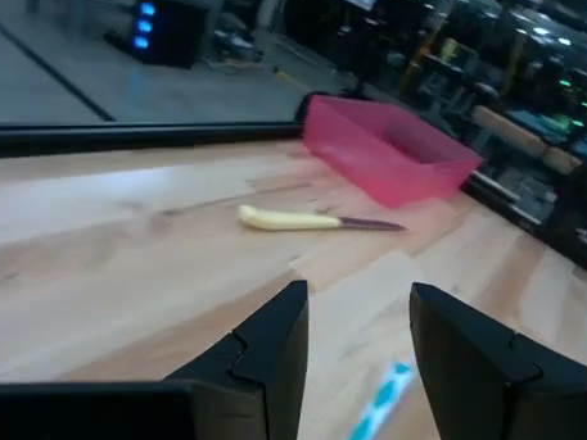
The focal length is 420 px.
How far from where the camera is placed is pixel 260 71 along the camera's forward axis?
4.082 m

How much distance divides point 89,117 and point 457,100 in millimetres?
2983

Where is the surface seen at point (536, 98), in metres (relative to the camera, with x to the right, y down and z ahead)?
(2.077, -1.045, 3.423)

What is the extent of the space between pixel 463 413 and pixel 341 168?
0.488 metres

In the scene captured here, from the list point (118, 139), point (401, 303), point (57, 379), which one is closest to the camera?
point (57, 379)

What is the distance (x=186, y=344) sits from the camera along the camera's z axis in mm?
246

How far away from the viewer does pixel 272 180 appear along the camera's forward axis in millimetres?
463

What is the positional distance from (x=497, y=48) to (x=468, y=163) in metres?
3.557

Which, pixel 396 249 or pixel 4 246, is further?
pixel 396 249

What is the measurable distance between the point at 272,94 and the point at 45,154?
11.342 ft

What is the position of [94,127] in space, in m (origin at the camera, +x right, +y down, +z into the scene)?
(-0.178, -0.083, 0.386)

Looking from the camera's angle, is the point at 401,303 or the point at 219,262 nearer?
the point at 219,262

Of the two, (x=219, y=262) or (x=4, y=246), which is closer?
(x=4, y=246)

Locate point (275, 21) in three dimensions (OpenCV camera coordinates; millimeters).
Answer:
(-193, -2219, 4688)

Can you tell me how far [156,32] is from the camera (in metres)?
2.967

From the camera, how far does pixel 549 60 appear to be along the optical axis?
132.92 inches

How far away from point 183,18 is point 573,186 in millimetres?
3037

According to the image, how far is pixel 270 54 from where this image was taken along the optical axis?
4.667 metres

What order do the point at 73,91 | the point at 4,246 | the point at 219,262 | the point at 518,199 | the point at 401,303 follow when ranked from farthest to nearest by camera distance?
the point at 73,91, the point at 518,199, the point at 401,303, the point at 219,262, the point at 4,246

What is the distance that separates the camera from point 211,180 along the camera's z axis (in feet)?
1.360

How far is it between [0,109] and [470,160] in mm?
2051

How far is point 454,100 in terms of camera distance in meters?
3.693

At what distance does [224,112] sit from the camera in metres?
2.872
